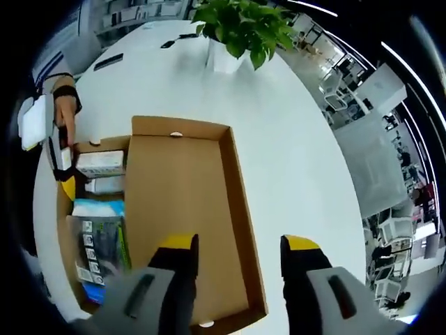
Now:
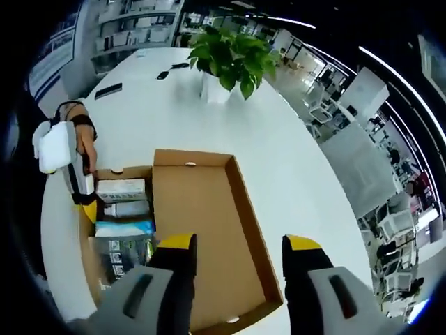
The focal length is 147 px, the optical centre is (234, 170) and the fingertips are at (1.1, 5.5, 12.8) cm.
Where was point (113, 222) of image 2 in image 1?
[92, 200]
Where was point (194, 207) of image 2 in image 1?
[174, 187]
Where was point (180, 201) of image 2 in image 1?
[158, 178]
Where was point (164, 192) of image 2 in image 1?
[140, 167]
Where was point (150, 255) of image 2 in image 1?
[121, 241]
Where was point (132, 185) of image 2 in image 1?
[110, 158]
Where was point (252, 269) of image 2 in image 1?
[237, 268]
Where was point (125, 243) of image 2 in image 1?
[97, 224]
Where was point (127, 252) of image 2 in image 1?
[98, 235]
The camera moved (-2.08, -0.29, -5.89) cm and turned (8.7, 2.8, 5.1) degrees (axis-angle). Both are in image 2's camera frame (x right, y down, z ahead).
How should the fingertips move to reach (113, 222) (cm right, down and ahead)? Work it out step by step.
In image 1: (92, 200)
Lens distortion: too large to triangulate
Depth ≈ 18.7 cm
Right of the camera ≈ -22.0 cm
Down from the camera ≈ 9.5 cm
Offset = (right, down, depth) - fingertips = (-22.0, 9.5, 18.7) - (1.1, 5.5, 12.8) = (-23.1, 4.0, 5.9) cm
Between the fingers? no
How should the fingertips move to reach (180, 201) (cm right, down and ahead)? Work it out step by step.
In image 1: (158, 178)
Lens distortion: too large to triangulate
Depth ≈ 22.9 cm
Right of the camera ≈ -8.9 cm
Down from the camera ≈ 5.1 cm
Offset = (right, down, depth) - fingertips = (-8.9, 5.1, 22.9) - (1.1, 5.5, 12.8) = (-10.0, -0.4, 10.1) cm
Between the fingers? no
